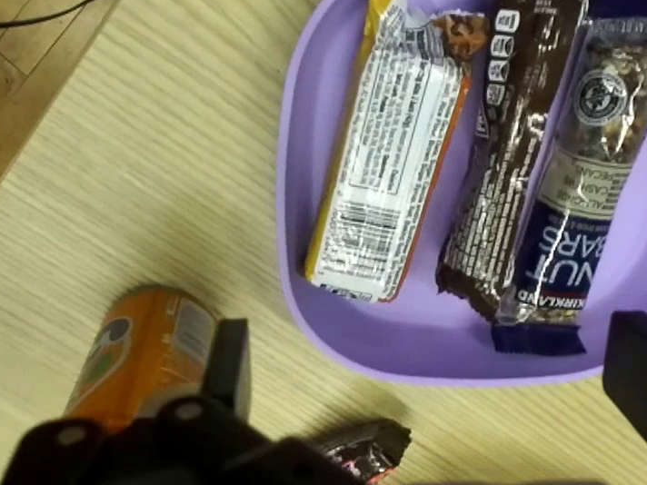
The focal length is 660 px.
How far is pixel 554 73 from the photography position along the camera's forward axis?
9.33 inches

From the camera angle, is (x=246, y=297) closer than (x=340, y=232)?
No

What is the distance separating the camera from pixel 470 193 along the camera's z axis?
0.27 meters

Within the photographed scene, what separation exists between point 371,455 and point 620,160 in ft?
0.56

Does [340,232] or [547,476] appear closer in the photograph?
[340,232]

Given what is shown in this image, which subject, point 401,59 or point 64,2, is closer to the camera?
point 401,59

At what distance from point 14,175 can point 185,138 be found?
74 millimetres

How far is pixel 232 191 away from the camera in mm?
284

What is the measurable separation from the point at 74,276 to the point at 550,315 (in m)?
0.21

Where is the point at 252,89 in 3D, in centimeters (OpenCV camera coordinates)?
(-2.9, -6.1, 26.8)

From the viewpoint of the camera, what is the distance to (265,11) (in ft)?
0.84

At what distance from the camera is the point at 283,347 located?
0.32 m

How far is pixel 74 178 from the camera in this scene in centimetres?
27.6

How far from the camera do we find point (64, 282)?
0.29 meters

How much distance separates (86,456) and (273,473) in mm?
31

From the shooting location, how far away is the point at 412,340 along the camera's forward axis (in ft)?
1.01

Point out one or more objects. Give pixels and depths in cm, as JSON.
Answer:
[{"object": "nut bar", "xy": [589, 173], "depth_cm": 26.3}, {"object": "white-labelled bar", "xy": [383, 165], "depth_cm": 25.3}, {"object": "orange can", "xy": [141, 357], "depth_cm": 24.4}, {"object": "dark wrapped bar", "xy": [361, 448], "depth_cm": 31.6}, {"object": "brown-wrapped bar", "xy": [515, 128], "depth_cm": 24.6}]

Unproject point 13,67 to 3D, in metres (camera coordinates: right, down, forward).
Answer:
(-0.449, -0.253, 0.956)
